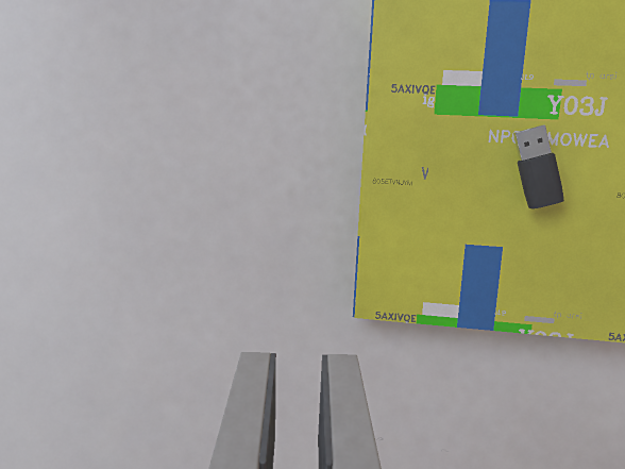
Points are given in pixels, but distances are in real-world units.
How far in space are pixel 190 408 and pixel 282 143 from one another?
151mm

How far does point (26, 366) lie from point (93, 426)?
0.050 metres

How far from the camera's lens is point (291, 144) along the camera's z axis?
0.257 m

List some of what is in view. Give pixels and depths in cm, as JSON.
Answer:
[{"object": "book", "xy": [463, 155], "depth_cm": 23.0}, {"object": "plug", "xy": [538, 168], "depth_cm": 21.7}]

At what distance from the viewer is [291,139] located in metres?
0.256

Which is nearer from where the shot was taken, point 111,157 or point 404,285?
point 404,285

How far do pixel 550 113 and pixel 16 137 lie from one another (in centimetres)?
25.7

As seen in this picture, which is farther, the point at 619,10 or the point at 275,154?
the point at 275,154

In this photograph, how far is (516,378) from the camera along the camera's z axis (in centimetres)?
26.2

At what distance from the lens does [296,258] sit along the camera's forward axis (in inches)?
10.51

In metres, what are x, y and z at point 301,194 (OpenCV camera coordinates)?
(-0.005, -0.020, 0.260)

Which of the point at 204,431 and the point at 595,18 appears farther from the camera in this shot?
the point at 204,431

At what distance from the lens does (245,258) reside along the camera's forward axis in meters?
0.271

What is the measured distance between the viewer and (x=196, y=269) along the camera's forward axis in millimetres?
276

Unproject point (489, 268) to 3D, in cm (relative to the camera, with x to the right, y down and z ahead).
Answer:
(7.8, 1.5, 23.8)

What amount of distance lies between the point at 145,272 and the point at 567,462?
233 mm

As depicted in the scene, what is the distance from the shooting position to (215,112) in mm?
259

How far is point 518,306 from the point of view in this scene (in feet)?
0.785
